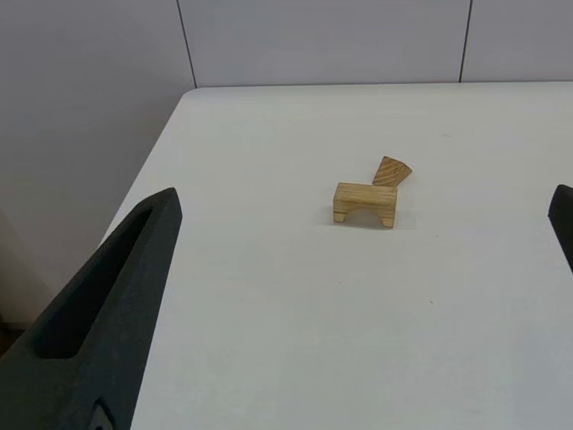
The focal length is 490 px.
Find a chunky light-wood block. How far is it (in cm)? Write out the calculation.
Location: (357, 196)
Edge pixels: (333, 202), (394, 207)
Apparent size = sqrt((394 - 333)^2 + (207 - 202)^2) = 61 px
True size: about 6.0 cm
Depth = focal length * true size / apparent size = 490 * 6.0 / 61 = 48.2 cm
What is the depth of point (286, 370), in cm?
36.9
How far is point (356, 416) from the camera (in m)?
0.340
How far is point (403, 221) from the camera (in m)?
0.496
